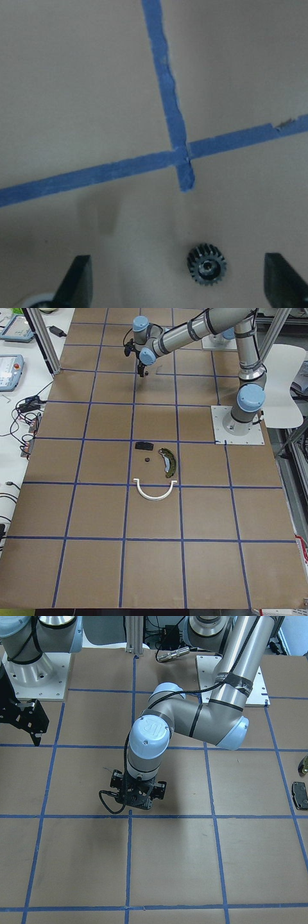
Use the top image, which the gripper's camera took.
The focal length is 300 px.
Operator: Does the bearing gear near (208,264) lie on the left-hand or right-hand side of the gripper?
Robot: Hmm, right.
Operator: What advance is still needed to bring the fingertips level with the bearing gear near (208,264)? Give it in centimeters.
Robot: 1.5 cm ahead.
